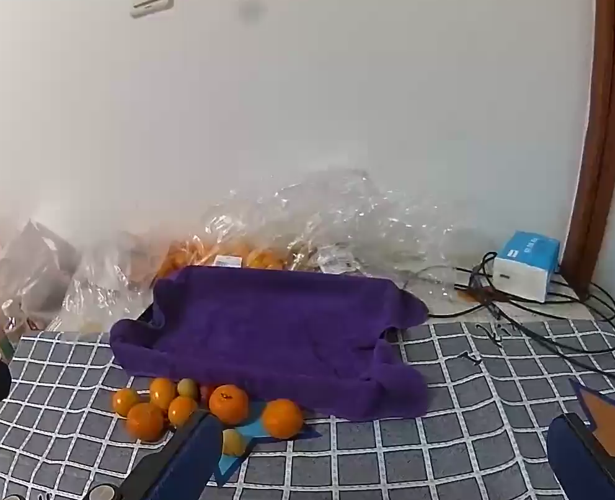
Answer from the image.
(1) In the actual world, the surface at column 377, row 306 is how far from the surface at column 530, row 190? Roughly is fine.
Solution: 15 inches
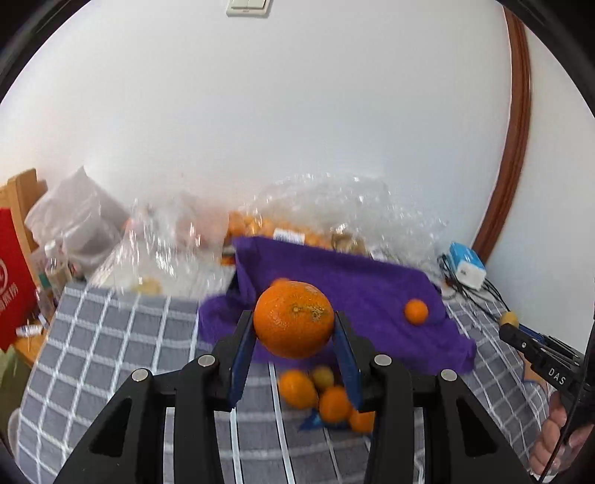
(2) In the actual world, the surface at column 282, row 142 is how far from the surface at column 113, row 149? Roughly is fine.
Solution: 16 inches
